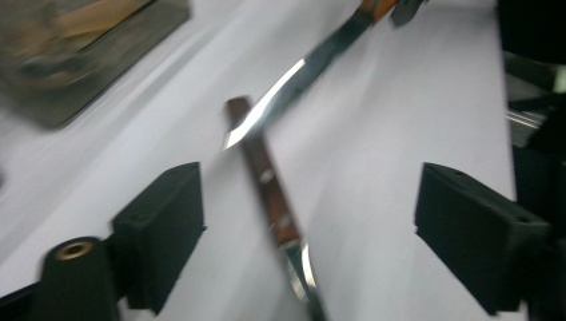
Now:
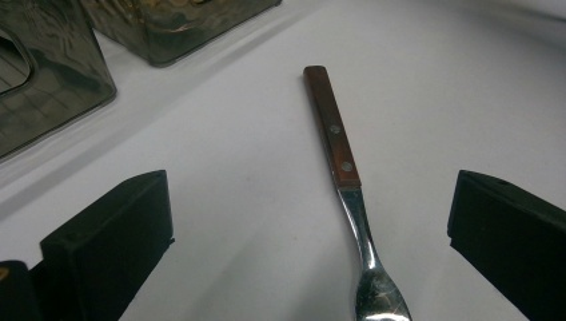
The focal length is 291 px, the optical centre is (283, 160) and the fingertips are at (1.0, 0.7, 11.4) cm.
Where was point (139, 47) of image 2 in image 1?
[23, 110]
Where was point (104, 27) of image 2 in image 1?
out of view
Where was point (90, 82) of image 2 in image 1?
out of view
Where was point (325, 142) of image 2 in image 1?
[259, 191]
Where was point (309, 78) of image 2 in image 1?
[232, 112]
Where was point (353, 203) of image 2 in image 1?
[296, 261]
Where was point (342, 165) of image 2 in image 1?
[280, 220]
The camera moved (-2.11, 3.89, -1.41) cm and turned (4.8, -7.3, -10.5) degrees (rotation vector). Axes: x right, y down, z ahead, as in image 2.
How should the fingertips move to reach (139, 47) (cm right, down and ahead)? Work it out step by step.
Same point in image 1: (23, 110)
Lens distortion: small
With the camera's turn undone = (23, 110) rotated by (-4.8, 7.3, 10.5) degrees = (96, 100)
Disparity in y = 100 - 47 = 53 px
Pixels from centre = 100 - 160 = -60 px
Depth = (focal length × move down - pixels from centre × move ahead) / disparity = (291 × 3.89 - (-60) × (-1.41)) / 53 = (1131.99 - 84.6) / 53 = 1047.39 / 53 = 19.8 cm
Right of the camera ≈ -9.9 cm
Down from the camera ≈ -7.8 cm
Offset = (right, down, depth) - fingertips = (-9.9, -7.8, 19.8) - (1.0, 0.7, 11.4) = (-10.9, -8.5, 8.4) cm
Between the fingers? no
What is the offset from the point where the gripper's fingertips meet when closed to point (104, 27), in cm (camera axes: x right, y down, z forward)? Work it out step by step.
Same point in image 1: out of view, so can't triangulate
Depth ≈ 20.4 cm
Right of the camera ≈ -12.7 cm
Down from the camera ≈ -9.4 cm
Offset = (right, down, depth) - fingertips = (-12.7, -9.4, 20.4) - (1.0, 0.7, 11.4) = (-13.7, -10.1, 9.0) cm
Between the fingers? no
